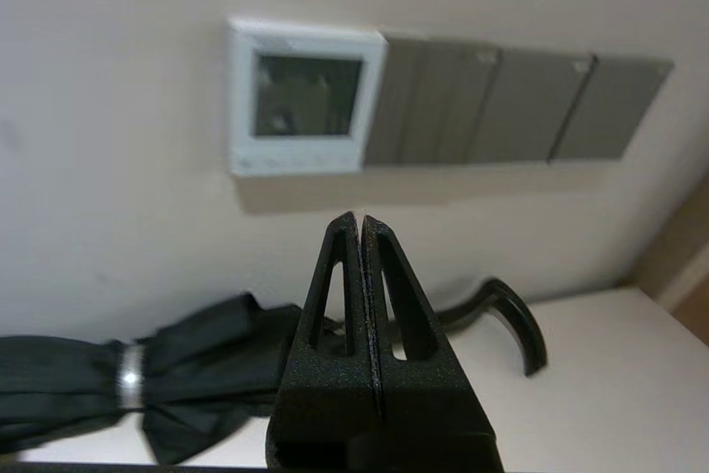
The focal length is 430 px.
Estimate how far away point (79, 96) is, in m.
0.222
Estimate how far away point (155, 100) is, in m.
0.235
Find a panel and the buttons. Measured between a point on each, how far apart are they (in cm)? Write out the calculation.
Panel: at (304, 94), depth: about 24.4 cm
Buttons: at (297, 161), depth: about 26.9 cm
Difference across the image: about 3.4 cm
Depth difference = 26.9 - 24.4 = 2.5 cm
Distance = sqrt(difference across the image^2 + depth difference^2) = sqrt(3.4^2 + 2.5^2) = 4.2 cm
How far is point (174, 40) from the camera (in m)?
0.219
